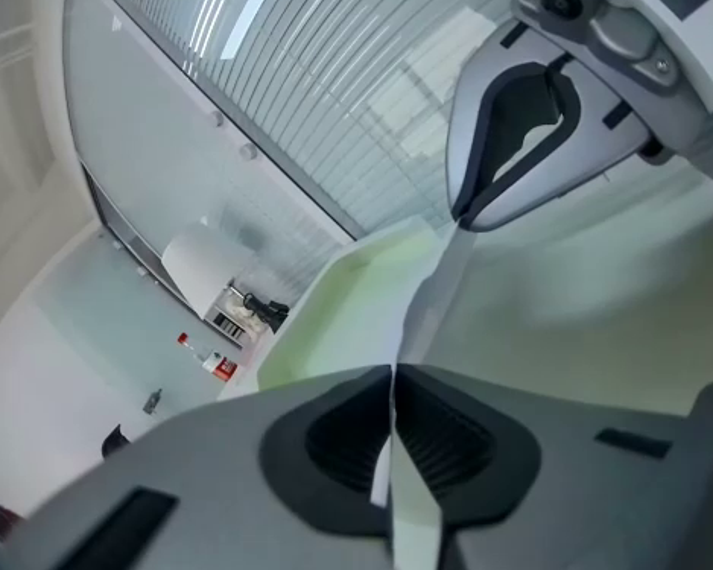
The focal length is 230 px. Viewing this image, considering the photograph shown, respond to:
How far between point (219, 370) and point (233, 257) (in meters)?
0.340

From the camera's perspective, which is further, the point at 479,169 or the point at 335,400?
the point at 479,169

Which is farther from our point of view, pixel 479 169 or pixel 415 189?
pixel 415 189

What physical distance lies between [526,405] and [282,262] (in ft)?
1.969

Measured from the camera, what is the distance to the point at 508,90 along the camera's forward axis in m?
0.076

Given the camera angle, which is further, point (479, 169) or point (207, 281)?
point (207, 281)

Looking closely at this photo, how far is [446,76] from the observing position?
189mm

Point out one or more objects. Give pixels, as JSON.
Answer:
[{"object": "paper", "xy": [432, 307]}]

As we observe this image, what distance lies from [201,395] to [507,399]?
1947 millimetres

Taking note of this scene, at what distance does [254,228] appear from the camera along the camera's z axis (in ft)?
1.736

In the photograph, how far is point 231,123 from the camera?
0.318 metres

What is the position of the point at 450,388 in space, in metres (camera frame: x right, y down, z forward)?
(0.034, 0.040, 0.079)

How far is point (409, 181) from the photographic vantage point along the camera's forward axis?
31.4 cm

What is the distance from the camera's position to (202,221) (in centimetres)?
59.0

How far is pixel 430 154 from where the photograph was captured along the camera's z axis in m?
0.270

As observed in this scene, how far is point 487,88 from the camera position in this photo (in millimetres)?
79

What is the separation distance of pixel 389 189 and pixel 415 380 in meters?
0.312

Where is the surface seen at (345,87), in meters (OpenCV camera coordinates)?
(-0.022, -0.257, 0.239)
